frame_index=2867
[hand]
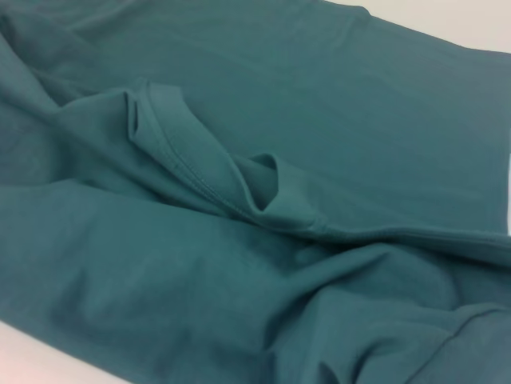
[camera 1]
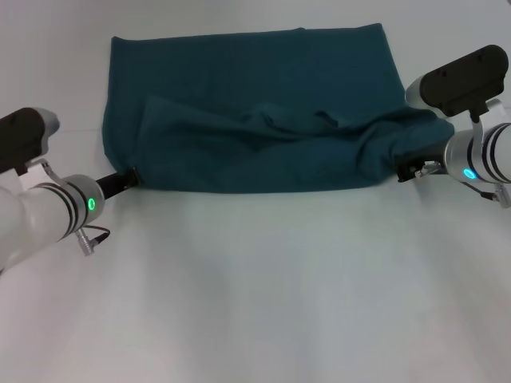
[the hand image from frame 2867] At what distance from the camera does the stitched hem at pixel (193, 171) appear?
300 mm.
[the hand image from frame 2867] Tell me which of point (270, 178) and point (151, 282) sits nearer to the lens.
Point (151, 282).
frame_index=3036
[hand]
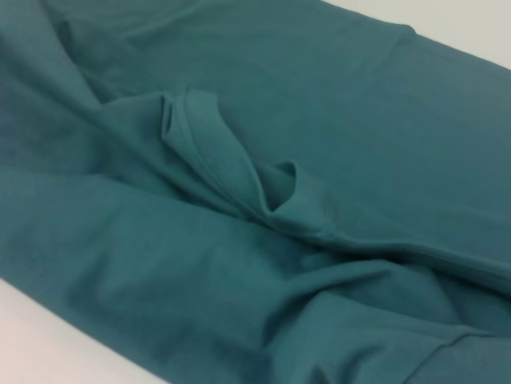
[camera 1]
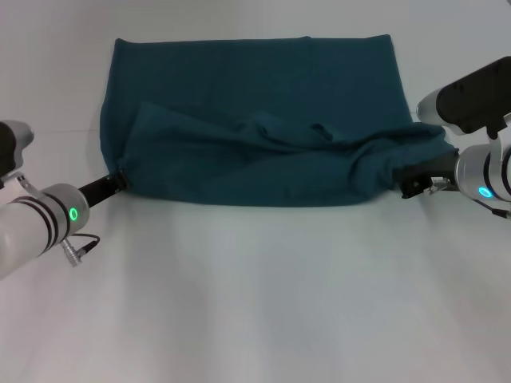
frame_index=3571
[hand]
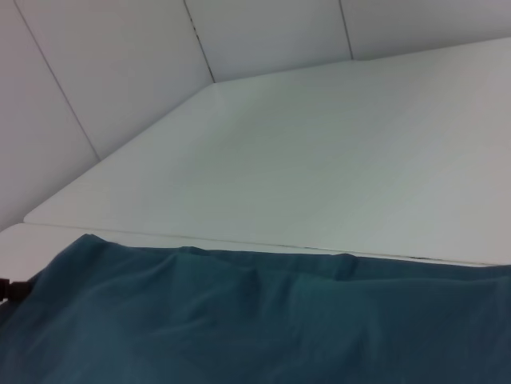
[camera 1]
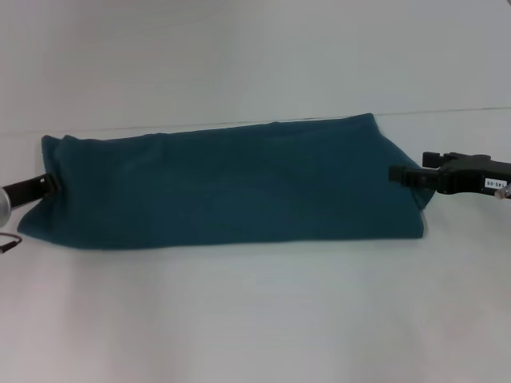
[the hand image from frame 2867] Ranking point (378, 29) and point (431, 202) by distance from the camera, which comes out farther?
Point (378, 29).
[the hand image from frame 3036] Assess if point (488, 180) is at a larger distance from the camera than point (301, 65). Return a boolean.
False
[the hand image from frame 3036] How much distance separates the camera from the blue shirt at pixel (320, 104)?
422 mm.
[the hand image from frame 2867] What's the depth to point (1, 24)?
393 mm.
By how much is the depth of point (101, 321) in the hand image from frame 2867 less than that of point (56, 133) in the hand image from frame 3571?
665 mm.
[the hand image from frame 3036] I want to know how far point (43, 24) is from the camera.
437 mm.
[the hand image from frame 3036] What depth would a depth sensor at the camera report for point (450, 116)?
431 mm.
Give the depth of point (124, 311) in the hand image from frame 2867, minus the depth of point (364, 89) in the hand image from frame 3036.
-193 mm.
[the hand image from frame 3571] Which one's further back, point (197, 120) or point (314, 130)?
Point (197, 120).
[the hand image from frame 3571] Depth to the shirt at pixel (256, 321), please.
411 mm.
